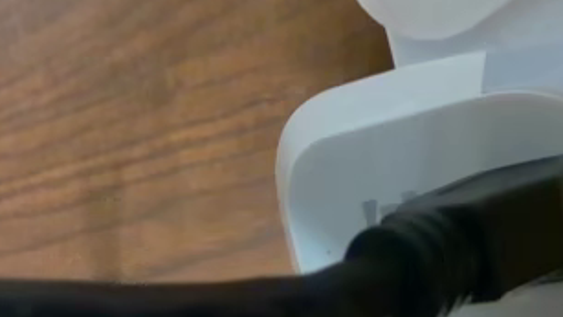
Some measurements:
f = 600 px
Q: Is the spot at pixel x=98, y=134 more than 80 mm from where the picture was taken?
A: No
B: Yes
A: B
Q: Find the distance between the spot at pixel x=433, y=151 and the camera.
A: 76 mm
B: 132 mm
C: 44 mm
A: A
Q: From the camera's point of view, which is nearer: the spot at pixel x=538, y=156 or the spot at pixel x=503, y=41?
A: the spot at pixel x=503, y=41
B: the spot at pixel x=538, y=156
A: B
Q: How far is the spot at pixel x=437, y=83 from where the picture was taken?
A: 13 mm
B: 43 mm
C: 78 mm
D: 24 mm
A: C
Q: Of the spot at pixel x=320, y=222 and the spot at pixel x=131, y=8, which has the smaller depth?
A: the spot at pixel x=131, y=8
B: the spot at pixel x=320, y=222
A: B
